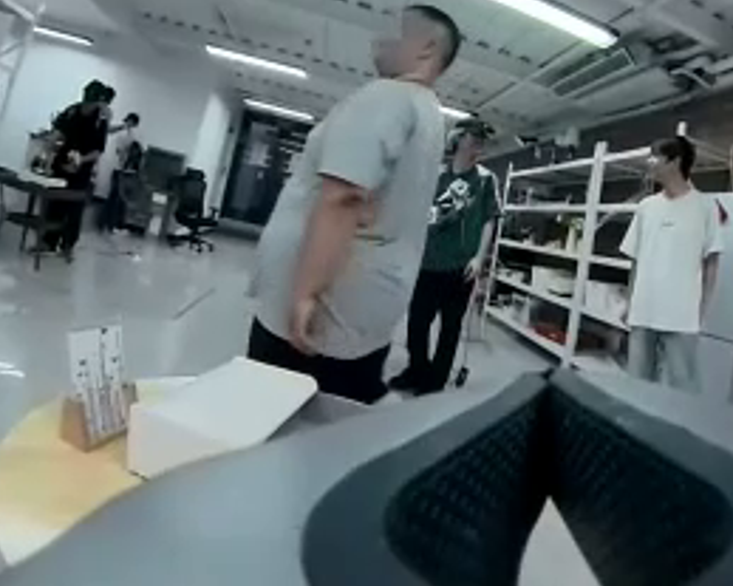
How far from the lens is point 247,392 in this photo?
645mm

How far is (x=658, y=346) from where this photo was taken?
1.76 m

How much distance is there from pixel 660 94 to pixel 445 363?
3158mm

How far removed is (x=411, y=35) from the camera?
1.03 metres

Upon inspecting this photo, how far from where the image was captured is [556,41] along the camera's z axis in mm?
3111

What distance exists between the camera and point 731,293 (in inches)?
73.35

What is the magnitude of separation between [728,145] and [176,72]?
20.683 feet

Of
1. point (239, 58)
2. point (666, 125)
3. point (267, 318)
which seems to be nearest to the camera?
point (267, 318)

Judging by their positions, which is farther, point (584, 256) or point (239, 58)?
point (239, 58)

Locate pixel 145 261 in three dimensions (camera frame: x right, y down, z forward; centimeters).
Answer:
(-238.0, -23.5, 480.1)

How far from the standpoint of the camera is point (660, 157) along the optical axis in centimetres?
157.7

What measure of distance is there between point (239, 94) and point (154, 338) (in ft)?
12.12

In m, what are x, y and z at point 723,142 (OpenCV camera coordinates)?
(2.725, -1.046, 2.383)

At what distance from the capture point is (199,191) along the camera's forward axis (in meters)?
5.73

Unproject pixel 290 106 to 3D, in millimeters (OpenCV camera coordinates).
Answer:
(-1059, -2248, 5212)

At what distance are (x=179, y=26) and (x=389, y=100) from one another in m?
5.53

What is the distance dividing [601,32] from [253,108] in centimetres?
456.2

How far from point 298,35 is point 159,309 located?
3.24m

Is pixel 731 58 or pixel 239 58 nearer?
pixel 731 58

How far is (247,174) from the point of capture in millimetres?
5637

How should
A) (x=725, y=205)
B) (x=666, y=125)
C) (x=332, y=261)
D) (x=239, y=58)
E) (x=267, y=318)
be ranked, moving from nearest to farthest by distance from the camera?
1. (x=332, y=261)
2. (x=267, y=318)
3. (x=725, y=205)
4. (x=666, y=125)
5. (x=239, y=58)

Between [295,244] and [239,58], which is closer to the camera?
[295,244]

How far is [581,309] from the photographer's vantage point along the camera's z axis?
10.702ft
